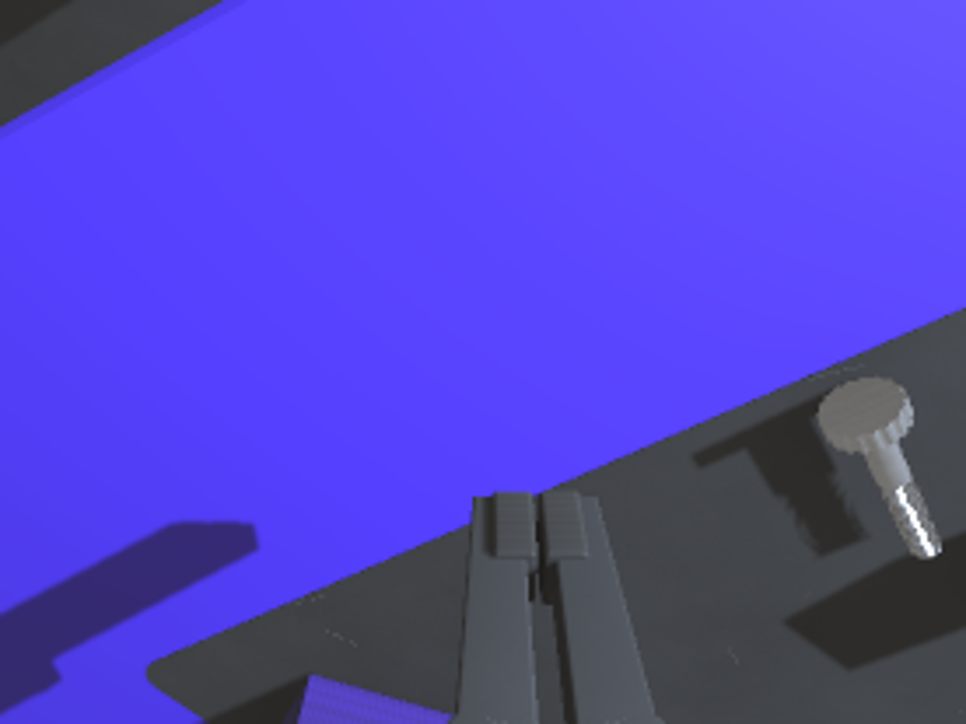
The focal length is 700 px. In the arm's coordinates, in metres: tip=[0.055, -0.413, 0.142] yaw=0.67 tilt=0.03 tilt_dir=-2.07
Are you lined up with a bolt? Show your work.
Bolt: at (873, 424)
Going straight down, the gripper lands at: (526, 372)
Offset right in the picture ~ 0.077 m
Offset up in the picture ~ -0.001 m
Picture right, in the arm's axes = (cos(yaw), sin(yaw)) = (cos(0.67), sin(0.67)) = (0.784, 0.621)
Picture up, in the arm's axes = (-sin(yaw), cos(yaw)) = (-0.621, 0.784)
Move = offset right * picture right + offset up * picture up = 0.077 * (0.784, 0.621) + (-0.001) * (-0.621, 0.784) = (0.061, 0.047) m
New position = tip + move = (0.055, -0.413) + (0.061, 0.047) = (0.116, -0.366) m
Distance to move = sqrt(0.061**2 + 0.047**2) = 0.077 m
Lined up (within 0.02 m)? 0.077 >= 0.02, so no
